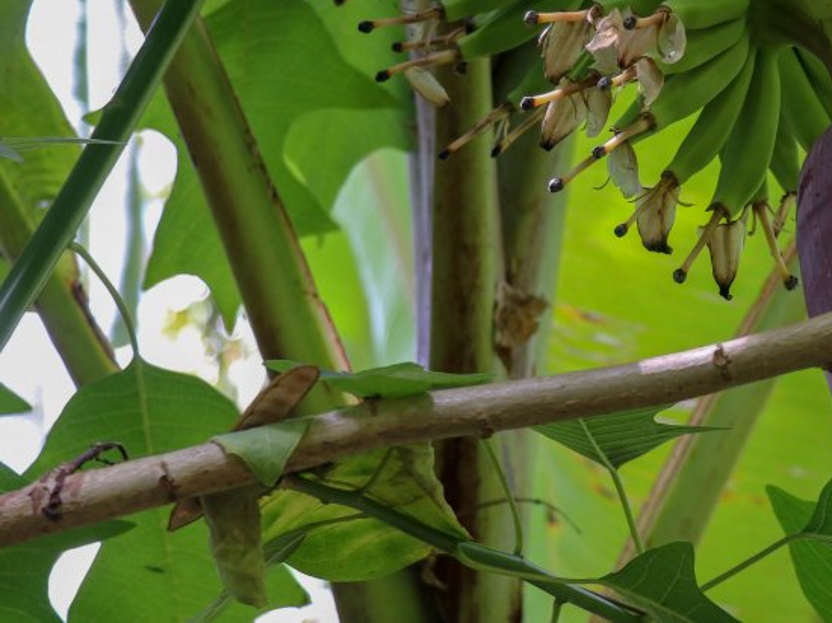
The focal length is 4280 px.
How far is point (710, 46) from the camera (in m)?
2.04
